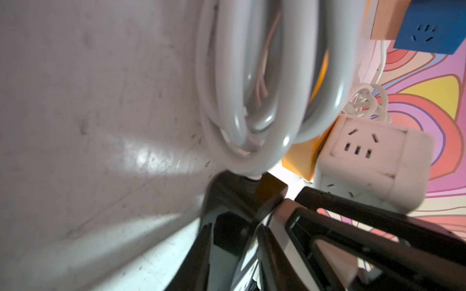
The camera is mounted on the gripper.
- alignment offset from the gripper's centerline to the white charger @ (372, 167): 9.0 cm right, then 2.7 cm up
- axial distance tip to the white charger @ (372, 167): 2.5 cm
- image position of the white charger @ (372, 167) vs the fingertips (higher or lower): higher
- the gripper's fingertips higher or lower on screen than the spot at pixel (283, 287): higher
